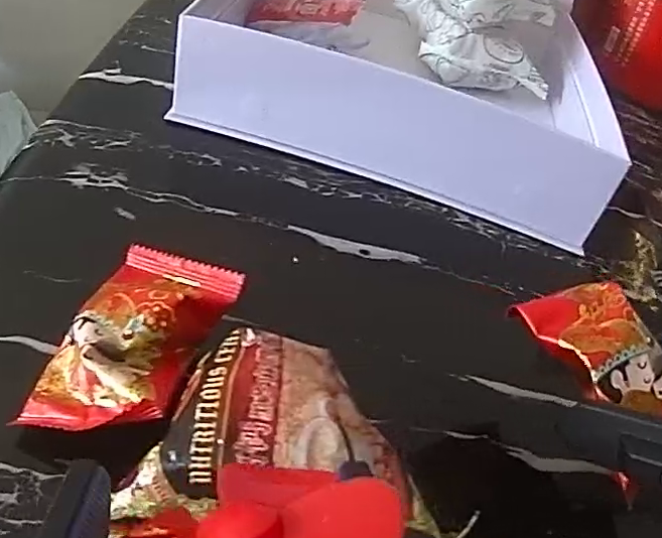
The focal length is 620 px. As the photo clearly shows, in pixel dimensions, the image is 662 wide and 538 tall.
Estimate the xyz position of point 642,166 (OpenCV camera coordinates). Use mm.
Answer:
(227, -75, 404)

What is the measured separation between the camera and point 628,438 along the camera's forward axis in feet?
0.499

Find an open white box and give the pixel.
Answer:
[392, 139]

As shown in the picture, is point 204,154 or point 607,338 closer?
point 607,338

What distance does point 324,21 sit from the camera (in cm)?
35.4

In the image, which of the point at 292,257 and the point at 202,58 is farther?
the point at 202,58

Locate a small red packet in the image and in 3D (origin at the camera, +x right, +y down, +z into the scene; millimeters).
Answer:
[306, 10], at (-10, -160, 361)

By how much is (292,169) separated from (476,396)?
0.139m

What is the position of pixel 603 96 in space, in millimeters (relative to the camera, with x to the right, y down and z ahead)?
(161, -100, 326)

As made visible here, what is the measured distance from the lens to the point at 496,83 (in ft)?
1.273

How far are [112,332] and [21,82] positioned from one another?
2.516 ft

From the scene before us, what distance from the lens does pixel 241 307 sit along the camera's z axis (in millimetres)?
231

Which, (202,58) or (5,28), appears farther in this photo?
(5,28)

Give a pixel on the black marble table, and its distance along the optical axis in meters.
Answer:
(140, 210), 0.255 meters

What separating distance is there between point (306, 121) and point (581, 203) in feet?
0.460

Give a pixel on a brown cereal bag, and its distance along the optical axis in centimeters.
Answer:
(271,411), 14.4 centimeters

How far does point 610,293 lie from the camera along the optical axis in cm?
19.1

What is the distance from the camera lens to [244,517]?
0.097 metres

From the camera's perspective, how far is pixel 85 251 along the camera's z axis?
0.761 feet

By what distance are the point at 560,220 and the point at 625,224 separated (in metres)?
0.077

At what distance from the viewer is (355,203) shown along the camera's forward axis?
0.290 meters

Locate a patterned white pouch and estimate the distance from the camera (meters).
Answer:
(473, 18), 0.350 meters
